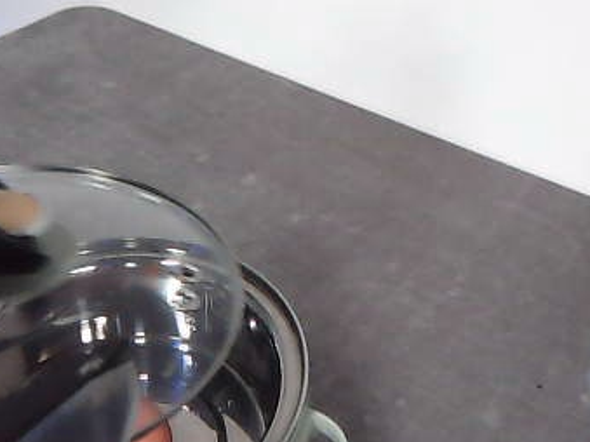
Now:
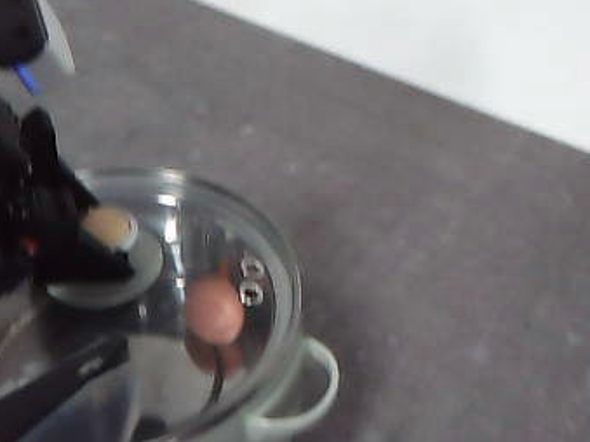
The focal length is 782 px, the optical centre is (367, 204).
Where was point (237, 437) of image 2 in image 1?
out of view
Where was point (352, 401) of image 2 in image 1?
out of view
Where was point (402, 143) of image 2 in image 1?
[407, 191]
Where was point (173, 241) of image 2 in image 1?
[175, 304]
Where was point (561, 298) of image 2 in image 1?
[573, 355]
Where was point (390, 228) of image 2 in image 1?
[396, 282]
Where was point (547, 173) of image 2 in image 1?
[554, 221]
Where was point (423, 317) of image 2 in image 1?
[432, 377]
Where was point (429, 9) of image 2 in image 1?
[432, 55]
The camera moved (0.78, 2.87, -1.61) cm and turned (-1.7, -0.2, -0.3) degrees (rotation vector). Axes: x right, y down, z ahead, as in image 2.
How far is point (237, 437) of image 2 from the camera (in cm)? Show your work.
In image 1: out of view, so can't triangulate
Estimated depth: about 45.7 cm
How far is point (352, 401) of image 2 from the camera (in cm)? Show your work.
In image 1: out of view, so can't triangulate
Estimated depth: about 61.5 cm
